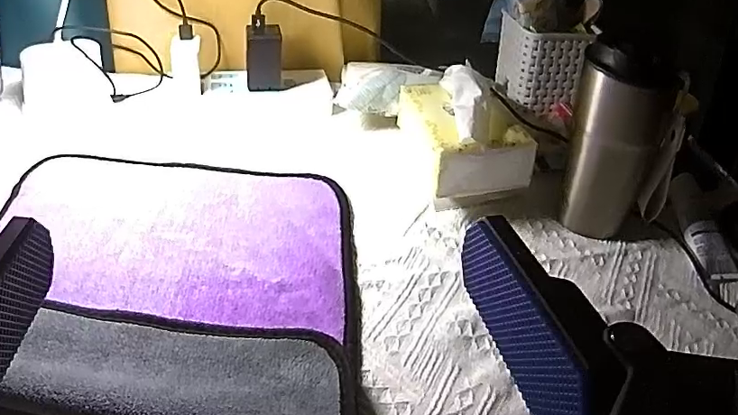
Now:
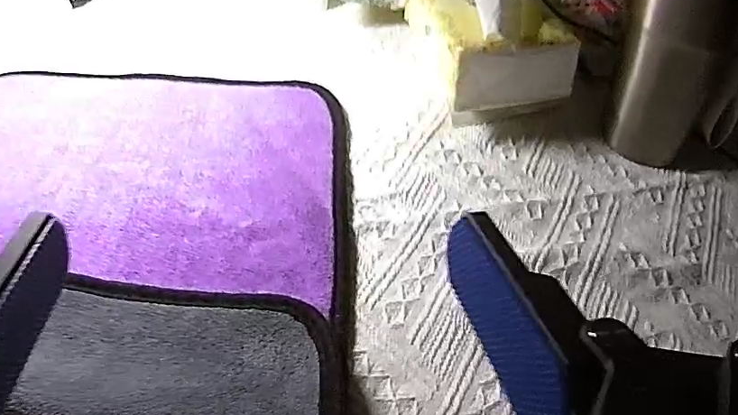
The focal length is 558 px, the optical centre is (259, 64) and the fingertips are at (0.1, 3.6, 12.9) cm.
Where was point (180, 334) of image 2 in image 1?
[232, 357]
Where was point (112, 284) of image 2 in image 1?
[174, 322]
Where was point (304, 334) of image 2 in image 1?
[326, 356]
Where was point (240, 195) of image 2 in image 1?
[270, 259]
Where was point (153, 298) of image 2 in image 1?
[208, 331]
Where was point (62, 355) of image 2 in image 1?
[140, 372]
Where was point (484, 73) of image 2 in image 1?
[460, 168]
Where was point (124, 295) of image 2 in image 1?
[185, 330]
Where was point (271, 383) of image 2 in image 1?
[303, 390]
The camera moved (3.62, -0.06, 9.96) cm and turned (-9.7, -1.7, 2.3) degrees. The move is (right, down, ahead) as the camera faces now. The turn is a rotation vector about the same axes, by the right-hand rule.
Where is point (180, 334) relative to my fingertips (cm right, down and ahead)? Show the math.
Same point in image 1: (232, 357)
Lens distortion: too large to triangulate
Depth by eye ≈ 24.2 cm
Right of the camera ≈ -3.7 cm
Down from the camera ≈ 12.8 cm
Offset = (right, down, depth) - fingertips = (-3.7, 12.8, 24.2) - (0.1, 3.6, 12.9) = (-3.8, 9.2, 11.3) cm
Is that point where the fingertips would close? no
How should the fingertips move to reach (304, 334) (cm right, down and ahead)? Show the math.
Same point in image 1: (326, 356)
Lens distortion: too large to triangulate
Depth by eye ≈ 23.6 cm
Right of the camera ≈ 2.1 cm
Down from the camera ≈ 12.5 cm
Offset = (right, down, depth) - fingertips = (2.1, 12.5, 23.6) - (0.1, 3.6, 12.9) = (2.0, 8.9, 10.7) cm
Is that point where the fingertips would close? no
